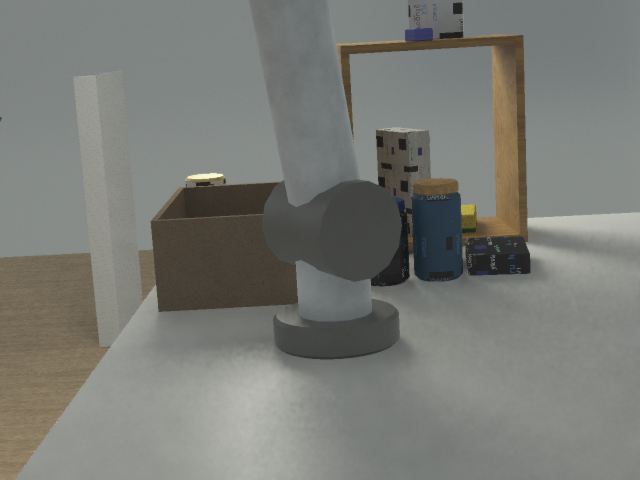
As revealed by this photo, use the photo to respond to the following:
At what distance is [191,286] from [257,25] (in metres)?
0.412

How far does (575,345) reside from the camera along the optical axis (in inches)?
47.36

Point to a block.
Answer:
[418,34]

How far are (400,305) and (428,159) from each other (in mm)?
427

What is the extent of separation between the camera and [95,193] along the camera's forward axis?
4.323 m

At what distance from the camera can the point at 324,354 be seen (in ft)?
3.938

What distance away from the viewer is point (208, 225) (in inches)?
56.29

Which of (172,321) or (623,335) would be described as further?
(172,321)

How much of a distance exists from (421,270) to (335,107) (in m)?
0.414

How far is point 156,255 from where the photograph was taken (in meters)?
1.437

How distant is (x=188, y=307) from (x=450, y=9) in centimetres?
67.1

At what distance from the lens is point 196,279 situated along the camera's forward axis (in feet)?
4.735

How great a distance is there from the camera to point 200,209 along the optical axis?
1.721 metres

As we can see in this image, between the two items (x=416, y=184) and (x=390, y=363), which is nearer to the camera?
(x=390, y=363)

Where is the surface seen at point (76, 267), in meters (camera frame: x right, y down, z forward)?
(-1.315, 0.149, 6.022)

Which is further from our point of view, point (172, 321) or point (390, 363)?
point (172, 321)

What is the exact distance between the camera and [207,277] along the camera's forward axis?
4.734ft

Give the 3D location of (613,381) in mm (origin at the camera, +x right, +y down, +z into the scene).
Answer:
(284, 137, 1081)
